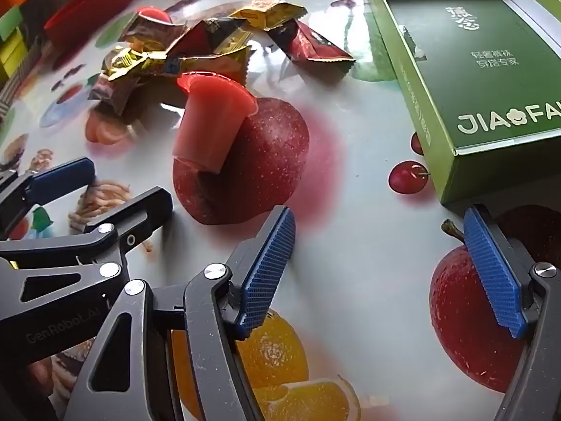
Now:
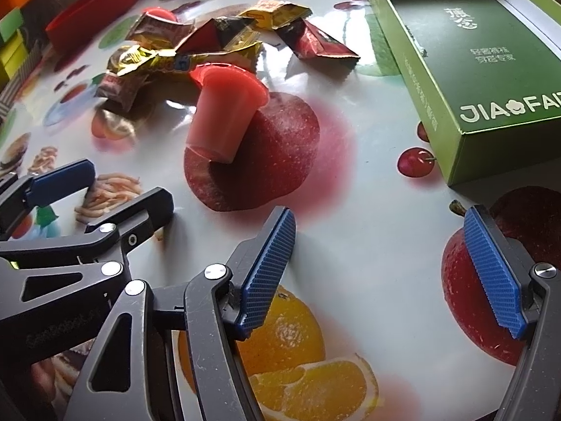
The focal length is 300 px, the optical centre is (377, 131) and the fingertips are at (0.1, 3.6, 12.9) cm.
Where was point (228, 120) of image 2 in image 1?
[214, 130]
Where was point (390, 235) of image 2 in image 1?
[379, 256]
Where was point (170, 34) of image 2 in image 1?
[162, 35]
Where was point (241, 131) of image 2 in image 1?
[229, 140]
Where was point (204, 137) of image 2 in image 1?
[190, 148]
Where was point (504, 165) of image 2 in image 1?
[501, 182]
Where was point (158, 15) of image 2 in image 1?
[151, 15]
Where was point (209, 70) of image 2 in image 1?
[194, 78]
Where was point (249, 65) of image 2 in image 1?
[239, 69]
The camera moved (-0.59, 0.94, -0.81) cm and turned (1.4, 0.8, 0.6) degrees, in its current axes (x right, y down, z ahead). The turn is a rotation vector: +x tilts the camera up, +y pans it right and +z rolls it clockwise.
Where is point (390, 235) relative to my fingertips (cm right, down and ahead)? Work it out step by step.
Match in image 1: (379, 256)
Lens distortion: small
Without the rotation = (379, 256) rotated by (-1.4, -0.8, -0.6) degrees = (376, 265)
Shift in y = 265 - 235 = 30 px
Pixels from centre = 265 - 131 = 134 px
Depth = (focal length * move down - pixels from centre * move ahead) / shift = (300 * 0.94 - 134 * (-0.81)) / 30 = (282 - (-108.54)) / 30 = 390.54 / 30 = 13.0 cm
Right of the camera: about 0.6 cm
Down from the camera: about 4.7 cm
Offset = (right, down, depth) - fingertips = (0.6, 4.7, 13.0) - (0.1, 3.6, 12.9) = (0.5, 1.1, 0.1) cm
Between the fingers? maybe
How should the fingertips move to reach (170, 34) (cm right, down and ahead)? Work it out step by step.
Match in image 1: (162, 35)
Lens distortion: too large to triangulate
Estimated depth: about 19.7 cm
Right of the camera: about -17.2 cm
Down from the camera: about -8.1 cm
Offset = (right, down, depth) - fingertips = (-17.2, -8.1, 19.7) - (0.1, 3.6, 12.9) = (-17.3, -11.7, 6.8) cm
Between the fingers? no
